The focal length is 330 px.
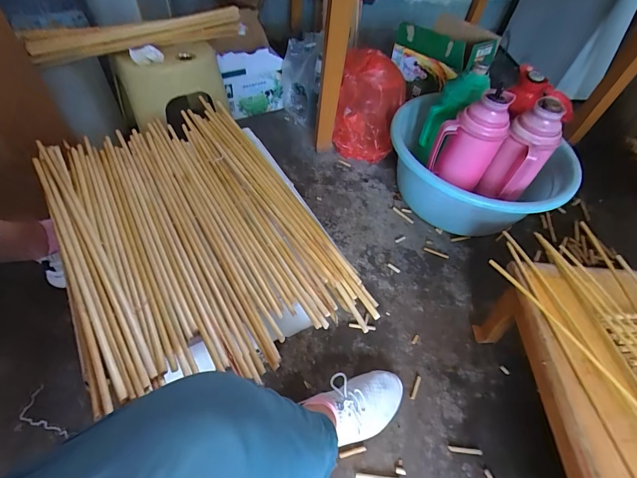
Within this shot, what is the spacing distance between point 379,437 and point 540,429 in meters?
0.316

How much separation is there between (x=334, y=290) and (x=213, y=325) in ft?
0.619

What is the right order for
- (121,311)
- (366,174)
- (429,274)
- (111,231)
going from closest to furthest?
(121,311) < (111,231) < (429,274) < (366,174)

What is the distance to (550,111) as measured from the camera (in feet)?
2.392

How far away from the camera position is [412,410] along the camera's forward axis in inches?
25.89

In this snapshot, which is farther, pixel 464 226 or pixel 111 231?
pixel 464 226

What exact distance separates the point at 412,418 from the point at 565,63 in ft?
4.978

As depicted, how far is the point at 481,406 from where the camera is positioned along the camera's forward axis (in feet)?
2.237

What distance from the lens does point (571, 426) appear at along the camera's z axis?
0.440 meters

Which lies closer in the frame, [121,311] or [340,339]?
[121,311]

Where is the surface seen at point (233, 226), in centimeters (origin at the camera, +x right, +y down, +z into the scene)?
(-15.1, -2.3, 59.7)

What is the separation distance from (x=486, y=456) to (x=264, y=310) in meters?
0.511

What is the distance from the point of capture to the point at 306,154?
112.7cm

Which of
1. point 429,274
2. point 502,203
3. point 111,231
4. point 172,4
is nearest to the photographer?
point 111,231

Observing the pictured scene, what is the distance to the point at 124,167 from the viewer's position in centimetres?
67.0

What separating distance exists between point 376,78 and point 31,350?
0.998 metres

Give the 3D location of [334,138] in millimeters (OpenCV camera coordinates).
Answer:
(50, -319, 1064)

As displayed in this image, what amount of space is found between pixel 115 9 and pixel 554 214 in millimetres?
1676

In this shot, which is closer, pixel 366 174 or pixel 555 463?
pixel 555 463

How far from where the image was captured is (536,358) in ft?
1.676

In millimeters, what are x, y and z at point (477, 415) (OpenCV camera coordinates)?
(318, 354, 670)

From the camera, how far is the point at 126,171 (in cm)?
66.1

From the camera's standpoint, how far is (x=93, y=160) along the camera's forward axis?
670mm
